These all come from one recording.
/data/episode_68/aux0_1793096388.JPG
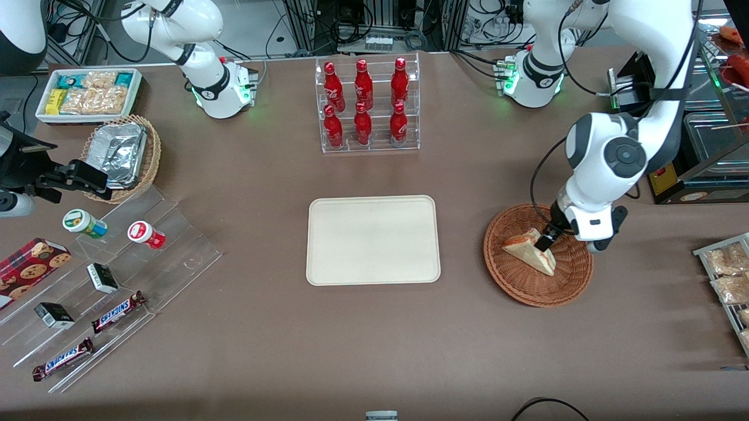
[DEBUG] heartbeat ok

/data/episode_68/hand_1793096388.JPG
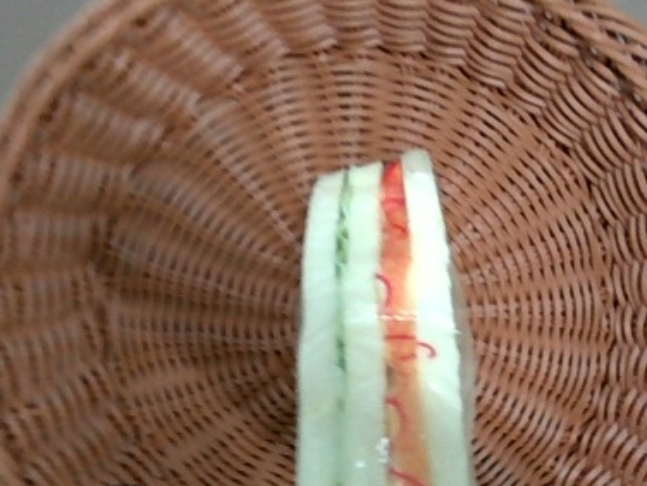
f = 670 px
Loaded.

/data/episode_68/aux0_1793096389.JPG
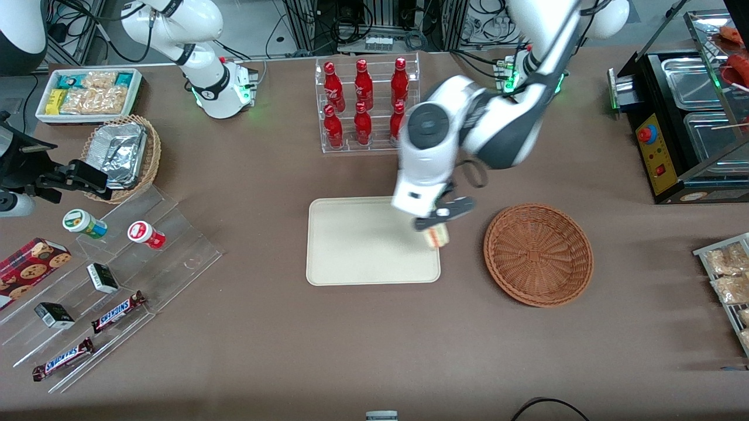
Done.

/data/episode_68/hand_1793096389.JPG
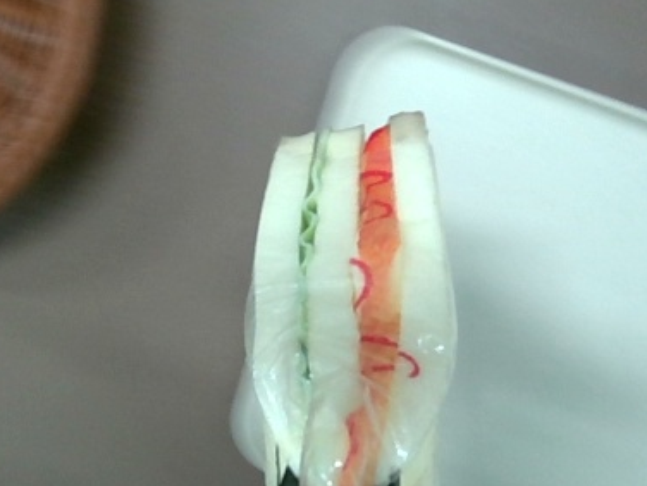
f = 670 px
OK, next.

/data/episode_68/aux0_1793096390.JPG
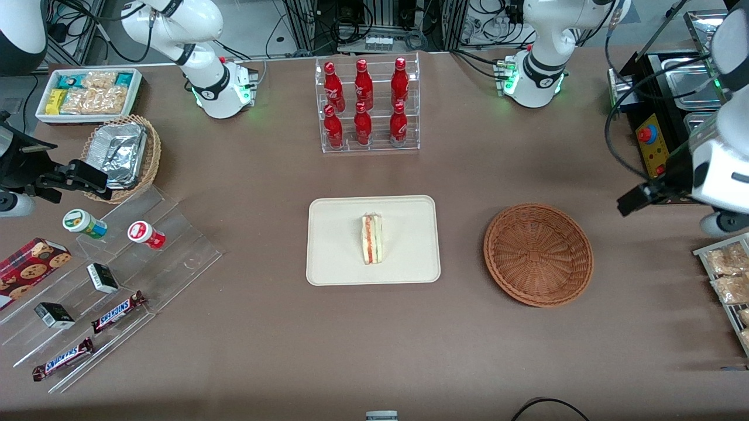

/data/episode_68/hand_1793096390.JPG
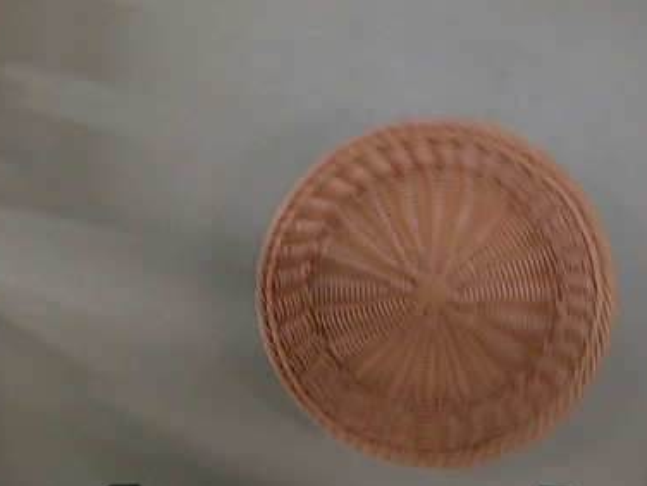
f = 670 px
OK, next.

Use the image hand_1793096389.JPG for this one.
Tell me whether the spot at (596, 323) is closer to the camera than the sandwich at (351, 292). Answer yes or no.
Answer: No.
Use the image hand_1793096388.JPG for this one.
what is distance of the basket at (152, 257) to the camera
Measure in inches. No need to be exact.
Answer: About 11 inches.
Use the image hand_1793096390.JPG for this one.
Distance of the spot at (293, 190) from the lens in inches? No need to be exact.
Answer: About 22 inches.
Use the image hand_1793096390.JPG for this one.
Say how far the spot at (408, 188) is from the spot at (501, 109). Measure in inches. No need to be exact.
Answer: About 4 inches.
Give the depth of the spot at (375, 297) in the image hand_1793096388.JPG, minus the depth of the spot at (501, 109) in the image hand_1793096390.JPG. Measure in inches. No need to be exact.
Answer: -14 inches.
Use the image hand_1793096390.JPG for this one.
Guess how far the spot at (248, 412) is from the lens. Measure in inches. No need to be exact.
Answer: About 25 inches.
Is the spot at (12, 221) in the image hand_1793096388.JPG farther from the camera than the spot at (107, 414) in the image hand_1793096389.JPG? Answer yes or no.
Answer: No.
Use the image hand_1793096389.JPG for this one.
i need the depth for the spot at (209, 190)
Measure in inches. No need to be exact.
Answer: About 16 inches.
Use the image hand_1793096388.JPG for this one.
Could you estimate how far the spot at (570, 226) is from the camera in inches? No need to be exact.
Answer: About 11 inches.
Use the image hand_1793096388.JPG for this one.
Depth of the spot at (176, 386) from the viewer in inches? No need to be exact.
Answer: About 11 inches.
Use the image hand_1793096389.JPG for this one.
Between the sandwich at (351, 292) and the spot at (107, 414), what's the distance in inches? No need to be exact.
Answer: About 13 inches.
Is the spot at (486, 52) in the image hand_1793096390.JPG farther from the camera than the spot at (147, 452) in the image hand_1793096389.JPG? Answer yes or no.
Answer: Yes.
